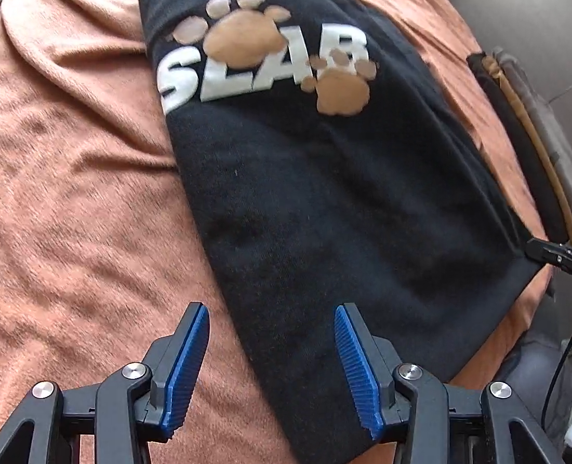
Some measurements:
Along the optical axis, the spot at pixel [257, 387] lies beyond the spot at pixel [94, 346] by 1.1 in.
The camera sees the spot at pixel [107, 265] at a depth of 4.7 in.
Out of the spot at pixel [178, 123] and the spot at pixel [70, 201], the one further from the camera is the spot at pixel [178, 123].
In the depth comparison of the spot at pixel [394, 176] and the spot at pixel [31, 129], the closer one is the spot at pixel [31, 129].
